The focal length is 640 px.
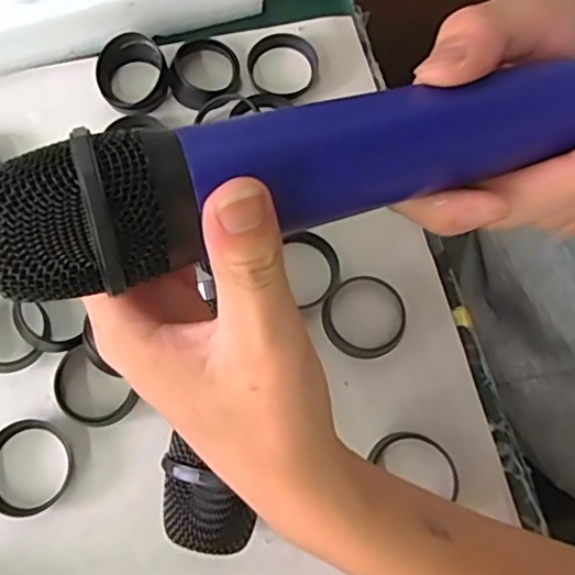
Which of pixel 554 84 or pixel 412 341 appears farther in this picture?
pixel 412 341

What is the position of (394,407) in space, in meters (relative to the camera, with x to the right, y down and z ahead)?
(0.054, 0.060, 0.347)

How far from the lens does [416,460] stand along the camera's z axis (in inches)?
12.99

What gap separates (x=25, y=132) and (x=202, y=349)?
9.74 inches

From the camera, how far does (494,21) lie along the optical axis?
20.0 centimetres

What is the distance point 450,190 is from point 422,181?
11 mm

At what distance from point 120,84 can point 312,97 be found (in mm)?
123

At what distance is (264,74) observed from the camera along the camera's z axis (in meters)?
0.395

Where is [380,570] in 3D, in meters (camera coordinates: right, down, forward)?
(0.029, 0.092, 0.226)

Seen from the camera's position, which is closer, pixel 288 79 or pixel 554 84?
pixel 554 84

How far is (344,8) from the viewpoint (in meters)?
0.411

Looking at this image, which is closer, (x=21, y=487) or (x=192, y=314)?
(x=192, y=314)

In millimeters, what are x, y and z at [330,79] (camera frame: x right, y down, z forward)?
(26, -133, 396)

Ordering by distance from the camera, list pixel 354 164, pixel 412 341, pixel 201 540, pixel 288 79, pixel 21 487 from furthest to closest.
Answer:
pixel 288 79 > pixel 412 341 > pixel 21 487 > pixel 201 540 > pixel 354 164

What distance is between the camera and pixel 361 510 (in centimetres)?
22.0

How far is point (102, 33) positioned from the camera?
0.375 m

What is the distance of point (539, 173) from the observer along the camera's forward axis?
8.40 inches

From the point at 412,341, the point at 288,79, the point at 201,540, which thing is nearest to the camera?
the point at 201,540

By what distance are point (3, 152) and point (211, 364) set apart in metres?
0.250

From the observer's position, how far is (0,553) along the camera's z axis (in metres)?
0.309

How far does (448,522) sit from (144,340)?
0.130 metres

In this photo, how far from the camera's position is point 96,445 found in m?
0.322

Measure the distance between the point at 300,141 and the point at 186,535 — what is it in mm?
186
